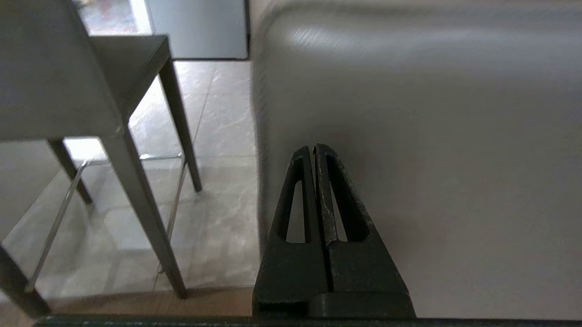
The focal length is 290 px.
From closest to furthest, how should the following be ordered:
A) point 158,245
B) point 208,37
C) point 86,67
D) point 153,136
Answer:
point 86,67
point 158,245
point 153,136
point 208,37

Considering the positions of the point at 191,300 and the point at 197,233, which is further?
the point at 197,233

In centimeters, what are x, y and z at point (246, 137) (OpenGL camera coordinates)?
(-21.7, 12.4, -133.2)

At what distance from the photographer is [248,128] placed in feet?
4.574

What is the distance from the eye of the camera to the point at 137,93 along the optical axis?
0.517 meters

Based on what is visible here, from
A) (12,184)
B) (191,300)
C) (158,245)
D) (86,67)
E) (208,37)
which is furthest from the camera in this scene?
(208,37)

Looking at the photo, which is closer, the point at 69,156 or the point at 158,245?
the point at 158,245

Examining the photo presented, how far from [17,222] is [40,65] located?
0.846 metres

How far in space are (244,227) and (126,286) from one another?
1.179 ft

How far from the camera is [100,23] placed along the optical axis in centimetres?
245.1

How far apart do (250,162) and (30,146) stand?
0.759m

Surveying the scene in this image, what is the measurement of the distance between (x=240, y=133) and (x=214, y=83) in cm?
56.7

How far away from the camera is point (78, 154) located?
1206mm

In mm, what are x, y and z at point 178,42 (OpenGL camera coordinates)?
(-757, 803, -1904)

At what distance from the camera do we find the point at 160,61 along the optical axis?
65.4cm

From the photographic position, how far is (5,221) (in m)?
0.882

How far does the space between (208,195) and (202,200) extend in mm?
30

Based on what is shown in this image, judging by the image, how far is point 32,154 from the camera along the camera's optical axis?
99.6 cm

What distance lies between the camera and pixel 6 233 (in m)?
0.888

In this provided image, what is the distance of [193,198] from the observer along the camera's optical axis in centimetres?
103.9

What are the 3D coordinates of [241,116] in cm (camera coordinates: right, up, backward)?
(-26.6, 24.7, -148.1)

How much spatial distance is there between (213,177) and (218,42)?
47.14 inches

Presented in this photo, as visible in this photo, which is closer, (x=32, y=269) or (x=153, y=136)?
(x=32, y=269)
